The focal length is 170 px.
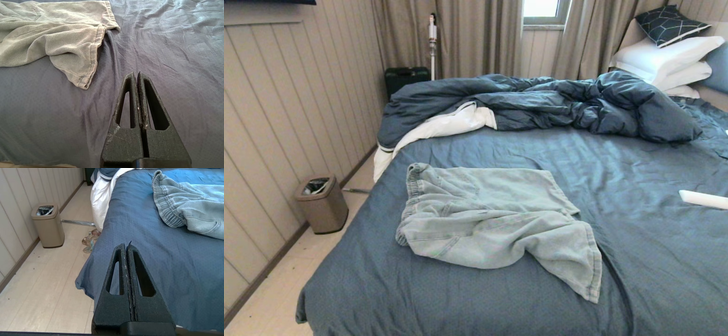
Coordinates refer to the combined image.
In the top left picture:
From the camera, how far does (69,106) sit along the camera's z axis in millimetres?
359

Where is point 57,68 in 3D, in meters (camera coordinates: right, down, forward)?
(-0.129, -0.037, 0.405)

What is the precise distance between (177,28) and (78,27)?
0.968ft

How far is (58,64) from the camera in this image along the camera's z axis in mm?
407

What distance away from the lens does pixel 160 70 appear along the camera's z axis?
38.2cm

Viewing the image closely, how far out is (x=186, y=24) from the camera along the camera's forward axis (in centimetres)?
51.0

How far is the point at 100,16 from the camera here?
58.9cm

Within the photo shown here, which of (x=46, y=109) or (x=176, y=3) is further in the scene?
(x=176, y=3)

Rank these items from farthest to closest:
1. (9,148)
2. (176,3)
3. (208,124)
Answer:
(176,3)
(9,148)
(208,124)

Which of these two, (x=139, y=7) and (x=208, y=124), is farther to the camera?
(x=139, y=7)

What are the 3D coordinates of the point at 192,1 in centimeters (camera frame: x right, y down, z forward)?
(31.2, -32.2, 62.6)

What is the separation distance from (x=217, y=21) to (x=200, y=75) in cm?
26.3

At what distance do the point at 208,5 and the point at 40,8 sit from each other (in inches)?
25.35

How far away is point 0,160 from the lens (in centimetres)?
49.1

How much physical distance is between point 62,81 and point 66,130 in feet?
0.36

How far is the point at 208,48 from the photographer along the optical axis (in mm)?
418

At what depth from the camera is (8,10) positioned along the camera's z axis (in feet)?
1.91
